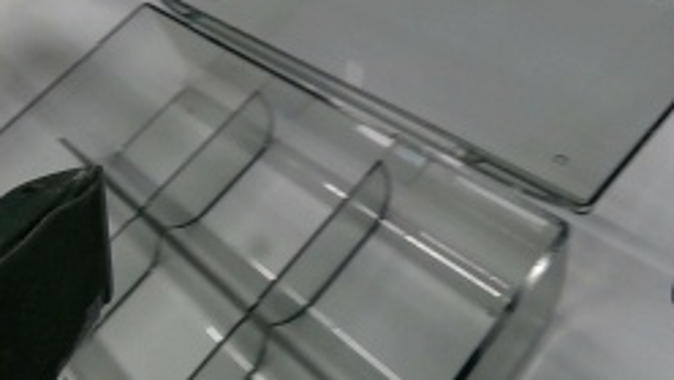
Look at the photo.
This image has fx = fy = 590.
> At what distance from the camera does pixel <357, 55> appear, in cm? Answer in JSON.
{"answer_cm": 24.3}
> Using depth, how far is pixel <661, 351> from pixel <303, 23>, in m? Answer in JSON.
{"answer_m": 0.188}
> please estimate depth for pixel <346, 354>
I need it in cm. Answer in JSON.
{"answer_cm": 18.1}
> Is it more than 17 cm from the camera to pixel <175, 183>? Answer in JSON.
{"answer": true}
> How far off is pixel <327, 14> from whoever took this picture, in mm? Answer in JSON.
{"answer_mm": 261}
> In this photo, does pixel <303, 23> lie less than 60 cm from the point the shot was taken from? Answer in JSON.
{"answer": true}
